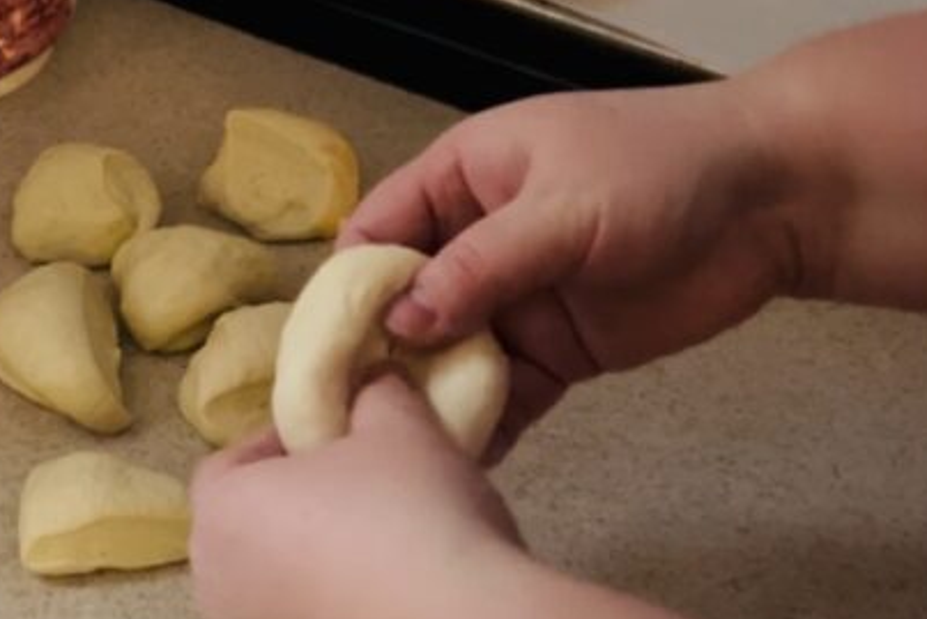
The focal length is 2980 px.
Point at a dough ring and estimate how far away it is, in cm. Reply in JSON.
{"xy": [362, 344], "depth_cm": 81.5}
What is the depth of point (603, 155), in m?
0.832
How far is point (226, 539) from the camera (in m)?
0.772
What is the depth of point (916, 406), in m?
0.942
